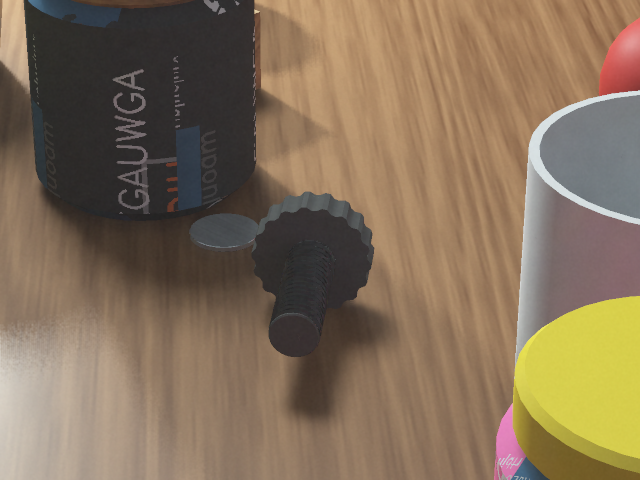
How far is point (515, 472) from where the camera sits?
0.425 m

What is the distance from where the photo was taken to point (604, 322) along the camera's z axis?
443 mm

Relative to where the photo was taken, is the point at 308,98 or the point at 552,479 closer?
the point at 552,479

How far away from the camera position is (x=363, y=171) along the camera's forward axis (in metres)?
0.733

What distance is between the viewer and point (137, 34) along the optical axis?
2.160 ft

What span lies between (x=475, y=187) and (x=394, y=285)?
0.251 ft

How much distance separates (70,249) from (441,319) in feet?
0.431

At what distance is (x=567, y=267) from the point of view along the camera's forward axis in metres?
0.551

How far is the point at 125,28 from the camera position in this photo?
0.657 metres

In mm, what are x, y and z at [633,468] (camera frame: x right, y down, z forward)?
(62, 45, 398)

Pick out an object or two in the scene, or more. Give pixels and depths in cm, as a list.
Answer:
- coin [224,232]: 68.8 cm

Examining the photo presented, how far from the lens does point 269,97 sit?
788mm

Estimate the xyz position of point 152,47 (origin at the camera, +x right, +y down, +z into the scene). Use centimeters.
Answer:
(-5.5, -6.3, 66.1)

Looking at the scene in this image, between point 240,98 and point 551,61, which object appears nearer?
point 240,98

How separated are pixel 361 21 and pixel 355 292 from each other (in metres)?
0.240

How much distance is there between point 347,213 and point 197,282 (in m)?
0.062

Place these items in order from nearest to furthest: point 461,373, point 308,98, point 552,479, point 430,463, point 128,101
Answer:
point 552,479 → point 430,463 → point 461,373 → point 128,101 → point 308,98

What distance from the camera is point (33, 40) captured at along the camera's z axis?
68.2 cm
